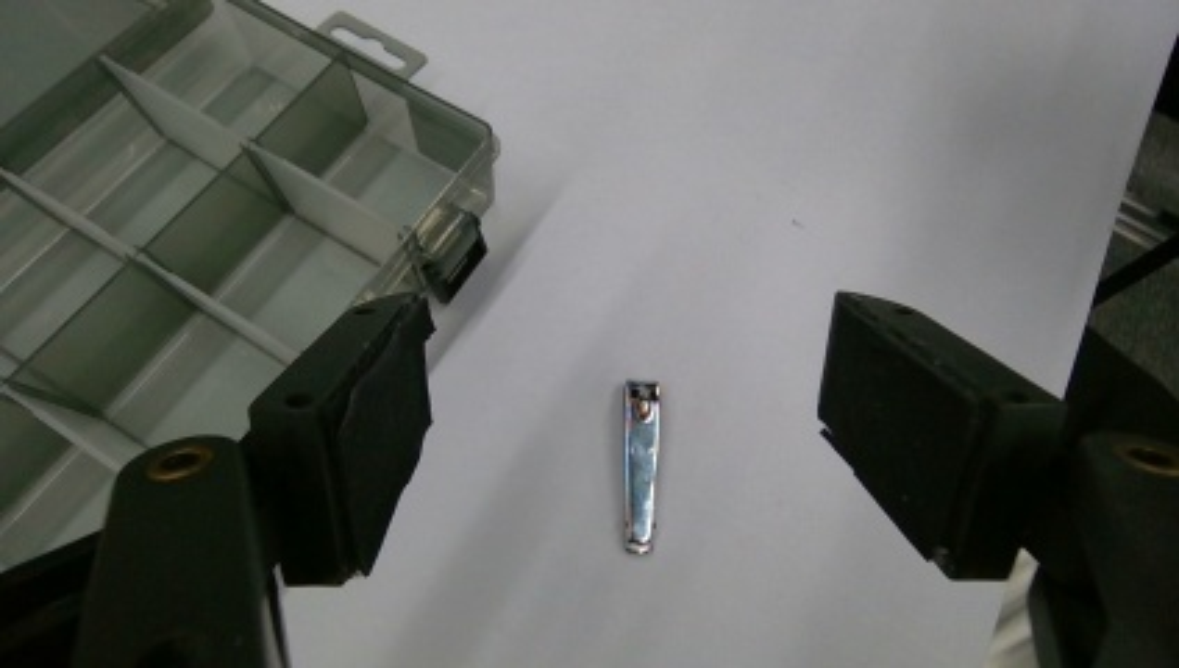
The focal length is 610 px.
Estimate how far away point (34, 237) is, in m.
0.215
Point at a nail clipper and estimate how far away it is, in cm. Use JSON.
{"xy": [640, 466], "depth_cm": 20.3}
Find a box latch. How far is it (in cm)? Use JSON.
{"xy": [454, 257], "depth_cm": 20.5}
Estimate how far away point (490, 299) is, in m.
0.226
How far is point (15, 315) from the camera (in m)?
0.207
